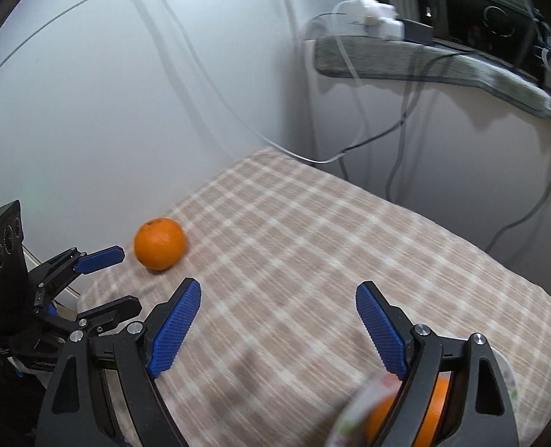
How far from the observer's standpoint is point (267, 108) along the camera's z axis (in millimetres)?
405

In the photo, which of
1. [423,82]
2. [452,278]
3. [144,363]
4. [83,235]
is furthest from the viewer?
[83,235]

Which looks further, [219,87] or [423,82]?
[219,87]

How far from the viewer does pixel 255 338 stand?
0.19 metres

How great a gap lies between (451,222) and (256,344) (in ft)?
1.36

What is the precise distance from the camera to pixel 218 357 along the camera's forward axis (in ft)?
0.60

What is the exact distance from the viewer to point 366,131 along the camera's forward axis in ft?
1.30

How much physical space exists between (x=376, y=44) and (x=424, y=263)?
336mm

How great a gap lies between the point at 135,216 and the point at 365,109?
454 millimetres

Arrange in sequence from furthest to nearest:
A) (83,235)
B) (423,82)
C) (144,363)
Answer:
1. (83,235)
2. (423,82)
3. (144,363)

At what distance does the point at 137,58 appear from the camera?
205 mm

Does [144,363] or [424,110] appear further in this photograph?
[424,110]

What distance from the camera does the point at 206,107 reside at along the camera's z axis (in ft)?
1.06

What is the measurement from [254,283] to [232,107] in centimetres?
29.8

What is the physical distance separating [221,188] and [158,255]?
160mm

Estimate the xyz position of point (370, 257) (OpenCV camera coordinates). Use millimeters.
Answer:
(102, 37, 226)

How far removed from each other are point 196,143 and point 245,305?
0.886 feet

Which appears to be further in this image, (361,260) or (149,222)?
(149,222)

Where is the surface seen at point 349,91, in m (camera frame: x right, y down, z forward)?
(0.141, -0.253, 0.361)

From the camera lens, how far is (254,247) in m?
0.27

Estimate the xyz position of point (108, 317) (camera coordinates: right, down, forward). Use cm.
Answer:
(-11.8, 6.7, 11.7)

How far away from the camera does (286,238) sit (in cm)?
26.7

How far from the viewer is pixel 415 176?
37.0 centimetres
